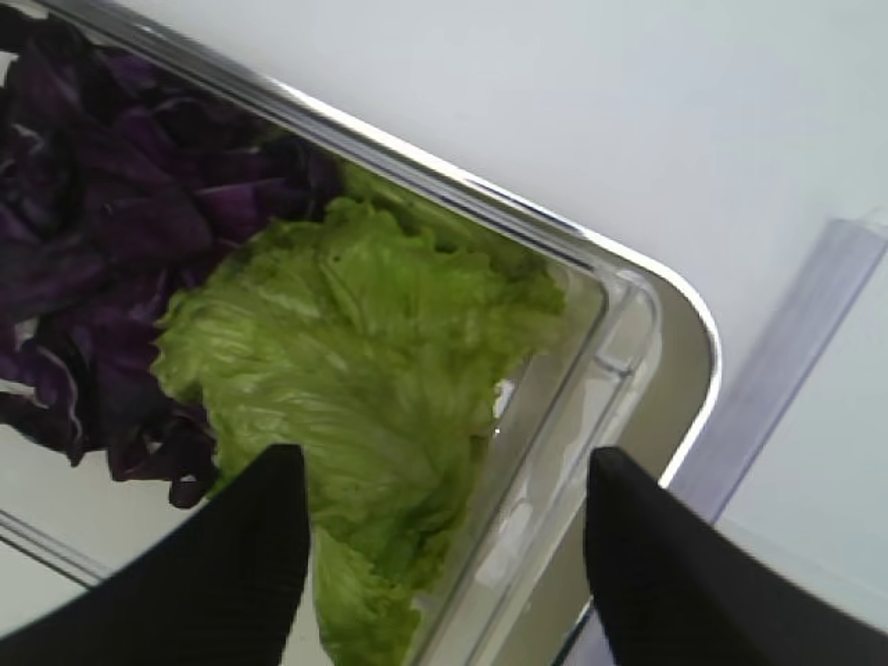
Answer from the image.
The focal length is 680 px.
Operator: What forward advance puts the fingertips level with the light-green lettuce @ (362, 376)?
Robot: Looks like 5.1 centimetres.
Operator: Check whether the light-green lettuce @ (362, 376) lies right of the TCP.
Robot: No.
